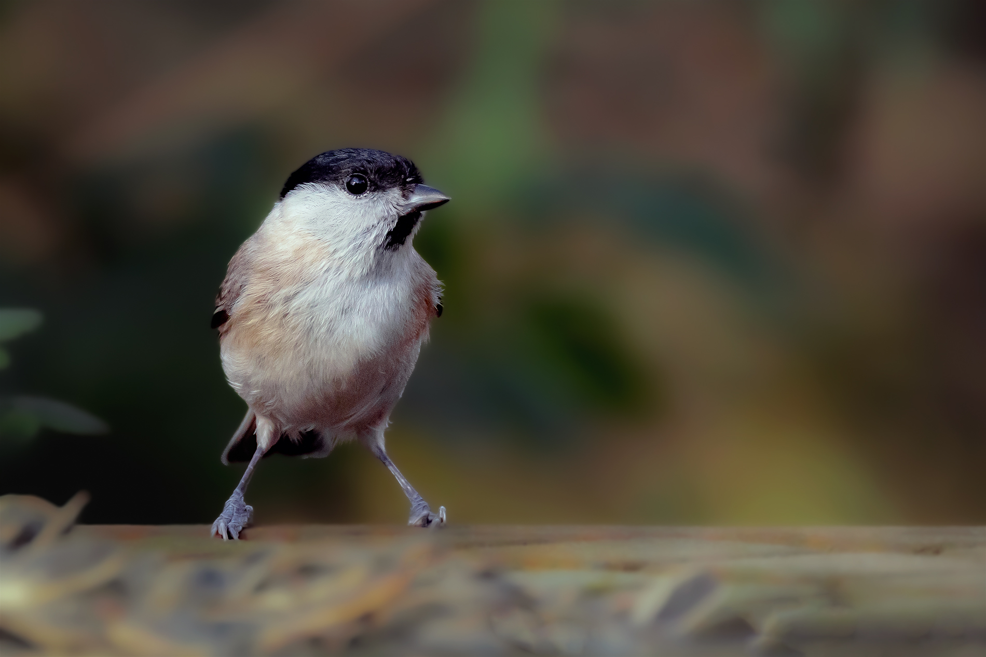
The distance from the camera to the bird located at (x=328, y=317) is 25.9 cm.
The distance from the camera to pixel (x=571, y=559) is 21.5 cm.
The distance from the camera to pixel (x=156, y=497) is 30.5 cm.
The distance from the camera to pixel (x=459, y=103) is 31.4 cm.
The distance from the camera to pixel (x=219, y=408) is 30.9 cm.
